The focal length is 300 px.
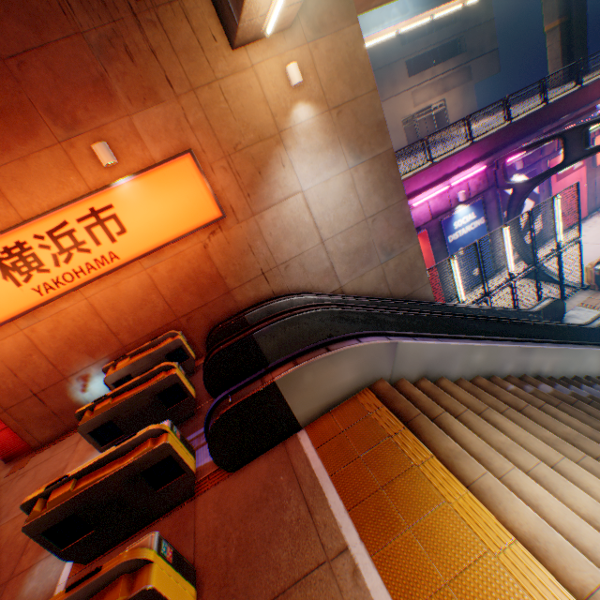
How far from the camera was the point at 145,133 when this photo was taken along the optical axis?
6.68m

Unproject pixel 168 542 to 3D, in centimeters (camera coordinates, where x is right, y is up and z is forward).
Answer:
(-131, -241, 298)

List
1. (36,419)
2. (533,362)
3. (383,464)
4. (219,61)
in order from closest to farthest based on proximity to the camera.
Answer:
(383,464) < (533,362) < (219,61) < (36,419)

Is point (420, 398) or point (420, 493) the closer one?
point (420, 493)

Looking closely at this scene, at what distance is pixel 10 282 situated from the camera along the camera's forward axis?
645cm

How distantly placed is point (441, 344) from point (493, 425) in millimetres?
1396

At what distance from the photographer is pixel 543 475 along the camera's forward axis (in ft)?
10.9

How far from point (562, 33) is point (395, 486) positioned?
39016 millimetres

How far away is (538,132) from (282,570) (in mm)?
20487

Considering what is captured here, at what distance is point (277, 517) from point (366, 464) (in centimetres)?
124

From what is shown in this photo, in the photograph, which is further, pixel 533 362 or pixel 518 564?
pixel 533 362

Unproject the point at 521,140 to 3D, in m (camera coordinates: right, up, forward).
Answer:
(11.09, 7.99, 15.00)

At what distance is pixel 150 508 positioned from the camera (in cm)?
425

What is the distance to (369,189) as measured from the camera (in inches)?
343

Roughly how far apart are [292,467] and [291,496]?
0.39 m

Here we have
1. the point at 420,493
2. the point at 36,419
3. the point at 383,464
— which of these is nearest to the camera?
the point at 420,493

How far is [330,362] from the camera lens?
4.54 meters

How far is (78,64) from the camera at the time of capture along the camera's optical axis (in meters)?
6.02

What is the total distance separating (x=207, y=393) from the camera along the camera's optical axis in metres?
6.67

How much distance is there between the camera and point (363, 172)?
8516 millimetres

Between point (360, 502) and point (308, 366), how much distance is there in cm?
176

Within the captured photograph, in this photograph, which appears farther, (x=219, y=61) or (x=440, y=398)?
(x=219, y=61)

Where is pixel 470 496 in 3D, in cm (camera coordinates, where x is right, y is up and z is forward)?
(170, -197, 300)
